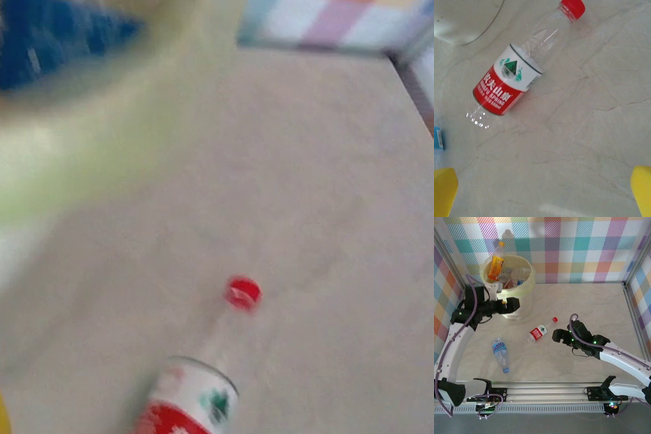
- sideways offset of the red-labelled bottle located at (185, 427) from fingertips: 4.6 centimetres left
- the bin located at (19, 161) in-plane end effector correction: 6.4 centimetres left and 2.9 centimetres up
- remaining end effector advance to the bin located at (19, 161): 6.2 centimetres
- forward distance from the fingertips along the tool axis to the red-labelled bottle located at (185, 427): 18.1 centimetres
